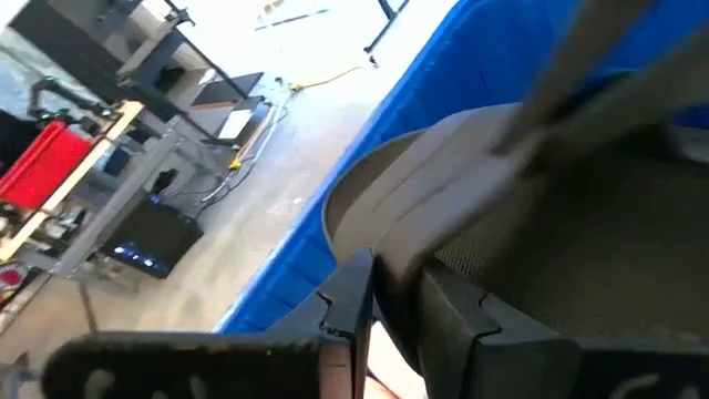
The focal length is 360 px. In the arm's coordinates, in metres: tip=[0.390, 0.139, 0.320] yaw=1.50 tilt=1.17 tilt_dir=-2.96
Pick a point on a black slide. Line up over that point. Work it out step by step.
Black slide: pixel (382, 249)
Spot straight below the gripper: (390, 265)
Gap right in the image ≈ 0.000 m
Gap up in the image ≈ 0.003 m
Image right, in the arm's axes = (cos(yaw), sin(yaw)) = (cos(1.50), sin(1.50)) = (0.071, 0.997)
Image up, in the arm's axes = (-sin(yaw), cos(yaw)) = (-0.997, 0.071)
Move = gap right × image right + gap up × image up = 0.000 × (0.071, 0.997) + 0.003 × (-0.997, 0.071) = (-0.003, 0.000) m
New position = tip + move = (0.390, 0.139) + (-0.003, 0.000) = (0.387, 0.139) m
Length of the move = √((-0.003)² + 0.000²) = 0.003 m
Lined up to begin with (within 0.02 m)? 0.003 < 0.02, so yes
